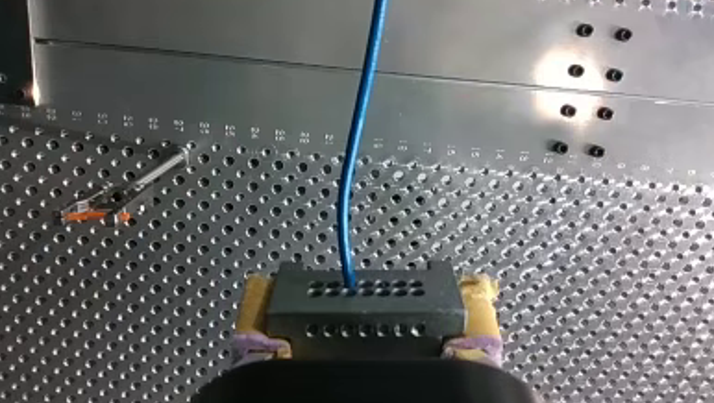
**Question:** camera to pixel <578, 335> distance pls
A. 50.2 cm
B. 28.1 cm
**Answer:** A.

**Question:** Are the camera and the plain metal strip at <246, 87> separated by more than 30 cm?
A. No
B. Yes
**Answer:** B.

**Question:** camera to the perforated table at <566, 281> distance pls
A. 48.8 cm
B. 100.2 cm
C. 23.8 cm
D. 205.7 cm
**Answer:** A.

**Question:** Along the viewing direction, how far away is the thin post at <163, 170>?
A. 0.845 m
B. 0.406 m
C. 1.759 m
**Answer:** B.

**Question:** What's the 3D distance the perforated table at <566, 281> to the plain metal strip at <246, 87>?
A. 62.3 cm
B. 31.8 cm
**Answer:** B.

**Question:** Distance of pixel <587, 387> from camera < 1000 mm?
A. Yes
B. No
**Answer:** A.

